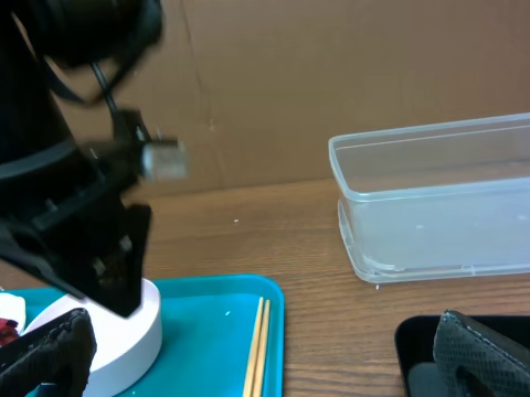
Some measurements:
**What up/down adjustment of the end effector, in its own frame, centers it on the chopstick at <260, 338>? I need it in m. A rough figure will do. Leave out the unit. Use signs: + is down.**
0.18

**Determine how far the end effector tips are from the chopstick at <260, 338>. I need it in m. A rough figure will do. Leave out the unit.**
0.24

